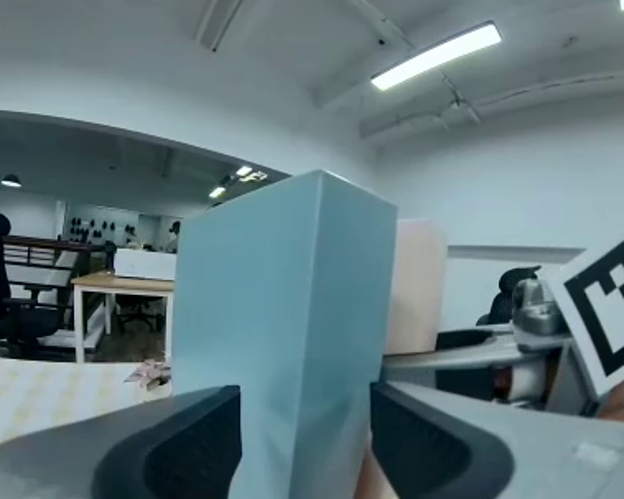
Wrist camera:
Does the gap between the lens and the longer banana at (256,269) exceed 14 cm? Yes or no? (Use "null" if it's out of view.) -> null
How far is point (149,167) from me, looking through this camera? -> 502 cm
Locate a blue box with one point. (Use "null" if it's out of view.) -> (282,377)
